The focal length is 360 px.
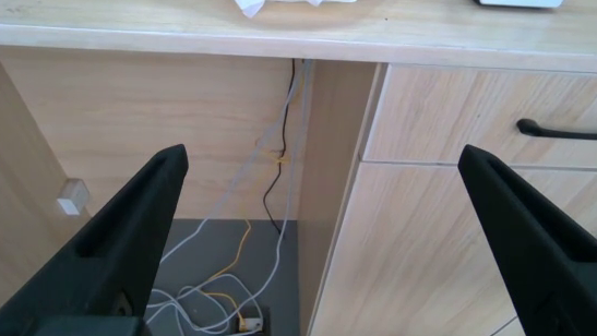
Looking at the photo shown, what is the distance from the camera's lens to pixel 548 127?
0.407 m

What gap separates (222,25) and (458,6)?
0.873ft

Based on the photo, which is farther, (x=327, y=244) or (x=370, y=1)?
(x=327, y=244)

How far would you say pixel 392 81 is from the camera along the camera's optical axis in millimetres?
357

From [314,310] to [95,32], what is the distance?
25.20 inches

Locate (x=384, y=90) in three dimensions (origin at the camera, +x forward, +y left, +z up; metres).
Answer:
(0.364, -0.086, 0.078)

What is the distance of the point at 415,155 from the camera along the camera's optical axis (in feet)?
1.417

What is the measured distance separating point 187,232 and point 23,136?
55.8cm

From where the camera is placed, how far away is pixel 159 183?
107 millimetres

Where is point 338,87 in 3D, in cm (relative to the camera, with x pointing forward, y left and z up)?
(55.4, -6.1, 12.2)

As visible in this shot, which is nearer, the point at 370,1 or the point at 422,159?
the point at 370,1

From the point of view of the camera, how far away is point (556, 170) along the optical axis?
18.17 inches

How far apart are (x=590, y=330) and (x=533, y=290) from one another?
0.019 meters

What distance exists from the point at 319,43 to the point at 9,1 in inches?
11.57

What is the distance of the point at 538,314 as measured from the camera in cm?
9.0

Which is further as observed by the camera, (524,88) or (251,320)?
(251,320)

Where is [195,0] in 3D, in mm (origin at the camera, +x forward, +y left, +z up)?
(370, 105, 171)

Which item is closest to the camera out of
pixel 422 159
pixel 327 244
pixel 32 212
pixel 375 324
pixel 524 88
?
pixel 524 88

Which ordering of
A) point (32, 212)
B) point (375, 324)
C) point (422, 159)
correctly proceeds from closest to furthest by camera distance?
1. point (422, 159)
2. point (375, 324)
3. point (32, 212)

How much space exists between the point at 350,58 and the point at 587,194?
416 millimetres

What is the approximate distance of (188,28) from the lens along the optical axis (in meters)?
0.322

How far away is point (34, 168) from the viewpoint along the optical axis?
985 millimetres

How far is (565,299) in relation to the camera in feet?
0.263
